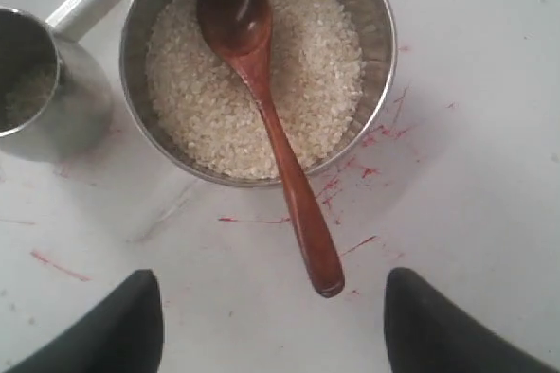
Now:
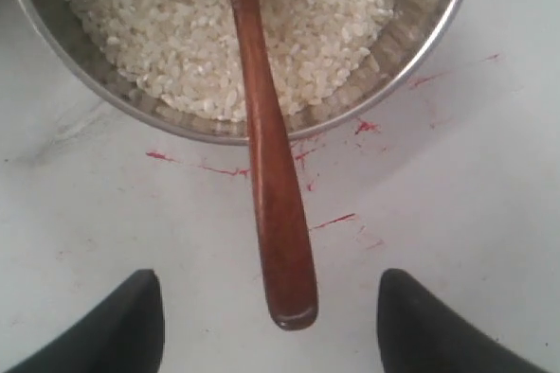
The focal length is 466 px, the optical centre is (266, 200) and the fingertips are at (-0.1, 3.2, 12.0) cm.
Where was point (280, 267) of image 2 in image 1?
[313, 253]
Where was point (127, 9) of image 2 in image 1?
[197, 125]
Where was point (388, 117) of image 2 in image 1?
[384, 161]
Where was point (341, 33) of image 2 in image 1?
[331, 111]
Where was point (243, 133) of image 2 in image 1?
[277, 179]
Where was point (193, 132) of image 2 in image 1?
[245, 183]
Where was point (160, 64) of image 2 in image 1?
[221, 152]
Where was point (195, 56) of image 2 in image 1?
[241, 143]
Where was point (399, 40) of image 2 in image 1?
[369, 106]
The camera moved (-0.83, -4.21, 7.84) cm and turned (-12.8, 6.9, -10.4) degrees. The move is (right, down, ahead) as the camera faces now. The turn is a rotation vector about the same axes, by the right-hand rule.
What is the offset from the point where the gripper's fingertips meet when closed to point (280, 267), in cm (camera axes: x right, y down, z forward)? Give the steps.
Match in image 1: (313, 253)
Lens distortion: small
With the camera's turn undone = (313, 253) rotated by (12.8, -6.9, 10.4) degrees = (256, 151)
Shift in y = 151 - 267 = -116 px
Pixels from centre = 151 - 200 = -49 px
Depth = (focal length * move down - pixels from centre * move ahead) / shift = (466 * (-4.21) - (-49) * 7.84) / (-116) = (-1961.86 - (-384.16)) / (-116) = -1577.7 / (-116) = 13.6 cm
Right of the camera = (x - centre x) * depth / focal length = (280 - 266) * 13.6 / 466 = 0.4 cm
Down from the camera = (y - centre y) * depth / focal length = (267 - 200) * 13.6 / 466 = 2.0 cm
Offset = (right, down, depth) - fingertips = (0.4, 2.0, 13.6) - (-0.1, 3.2, 12.0) = (0.5, -1.2, 1.6) cm
Between the fingers? no
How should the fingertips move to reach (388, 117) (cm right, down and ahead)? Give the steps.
Match in image 1: (384, 161)
Lens distortion: small
With the camera's turn undone = (384, 161) rotated by (12.8, -6.9, 10.4) degrees = (344, 73)
Shift in x = 344 - 388 = -44 px
Pixels from centre = 344 - 266 = 78 px
Depth = (focal length * move right - pixels from centre * move ahead) / shift = (466 * (-0.83) - 78 * 7.84) / (-44) = (-386.78 - 611.52) / (-44) = -998.3 / (-44) = 22.7 cm
Right of the camera = (x - centre x) * depth / focal length = (388 - 266) * 22.7 / 466 = 5.9 cm
Down from the camera = (y - centre y) * depth / focal length = (117 - 200) * 22.7 / 466 = -4.0 cm
Offset = (right, down, depth) - fingertips = (5.9, -4.0, 22.7) - (-0.1, 3.2, 12.0) = (6.0, -7.2, 10.7) cm
Between the fingers? no
